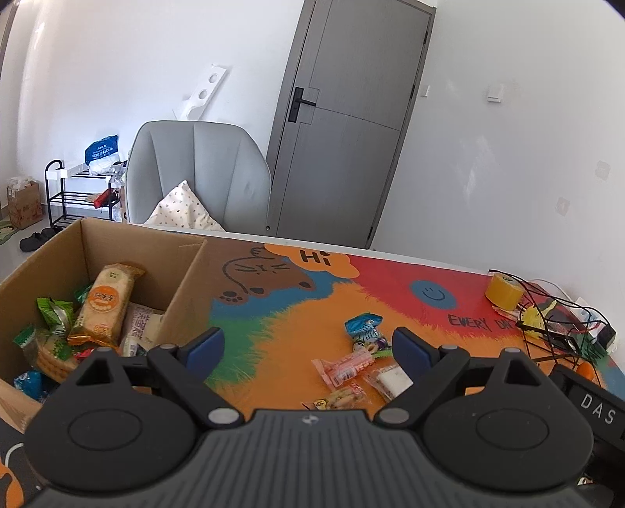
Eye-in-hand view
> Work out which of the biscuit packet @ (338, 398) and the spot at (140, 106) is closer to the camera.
biscuit packet @ (338, 398)
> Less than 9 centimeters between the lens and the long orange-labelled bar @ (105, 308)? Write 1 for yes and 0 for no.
0
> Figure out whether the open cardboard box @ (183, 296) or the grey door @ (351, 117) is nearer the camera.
open cardboard box
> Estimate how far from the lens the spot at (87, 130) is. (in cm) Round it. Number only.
142
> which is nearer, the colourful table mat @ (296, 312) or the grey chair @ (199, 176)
colourful table mat
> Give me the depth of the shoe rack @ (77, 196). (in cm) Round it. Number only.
159
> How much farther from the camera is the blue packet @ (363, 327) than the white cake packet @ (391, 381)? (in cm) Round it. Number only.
6
